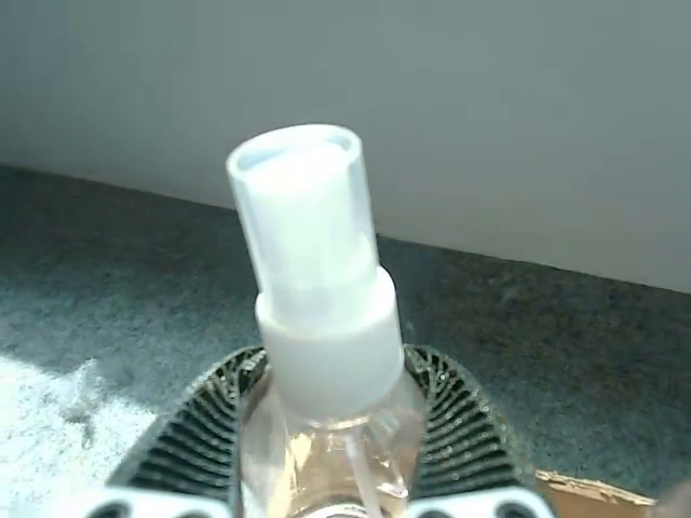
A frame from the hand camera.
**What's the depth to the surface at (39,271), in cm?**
Depth: 33.0 cm.

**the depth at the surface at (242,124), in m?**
Roughly 0.318 m.

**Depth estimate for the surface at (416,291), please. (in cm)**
28.9 cm or so.

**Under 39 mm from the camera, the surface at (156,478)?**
No

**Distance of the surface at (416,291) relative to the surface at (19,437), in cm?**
Roughly 21.6 cm.

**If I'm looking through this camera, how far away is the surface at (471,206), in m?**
Depth: 0.292 m.

